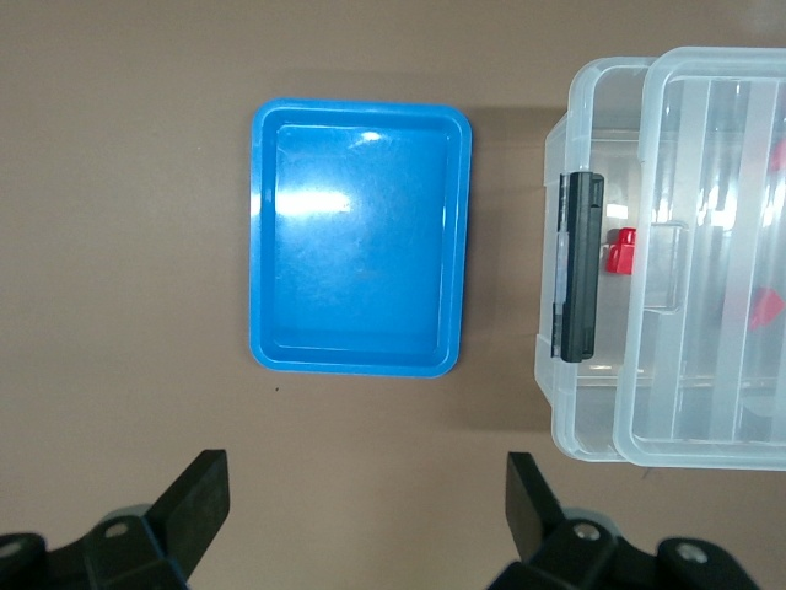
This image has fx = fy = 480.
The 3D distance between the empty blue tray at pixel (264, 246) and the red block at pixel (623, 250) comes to 17.4 inches.
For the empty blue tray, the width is 10.4 inches.
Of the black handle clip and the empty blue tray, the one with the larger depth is the empty blue tray.
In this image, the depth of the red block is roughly 22.8 inches.
